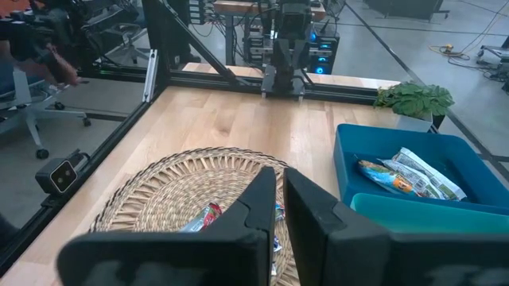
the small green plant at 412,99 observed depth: 0.562 metres
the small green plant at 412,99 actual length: 0.178 metres
